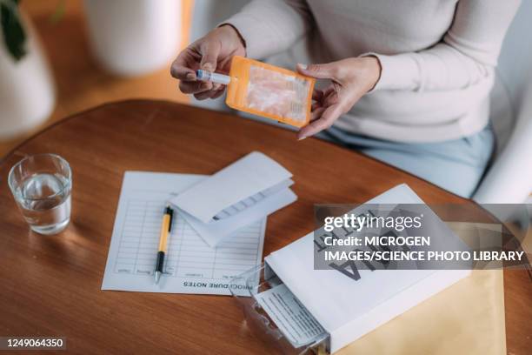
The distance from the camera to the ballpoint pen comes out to 95 centimetres.
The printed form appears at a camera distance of 96 centimetres.
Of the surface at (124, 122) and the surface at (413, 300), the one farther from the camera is the surface at (124, 122).
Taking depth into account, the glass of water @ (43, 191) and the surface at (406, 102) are 45 centimetres apart.
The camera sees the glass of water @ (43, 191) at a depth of 98 centimetres.
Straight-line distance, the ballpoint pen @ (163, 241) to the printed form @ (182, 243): 2 centimetres.
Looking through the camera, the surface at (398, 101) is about 112 centimetres away.
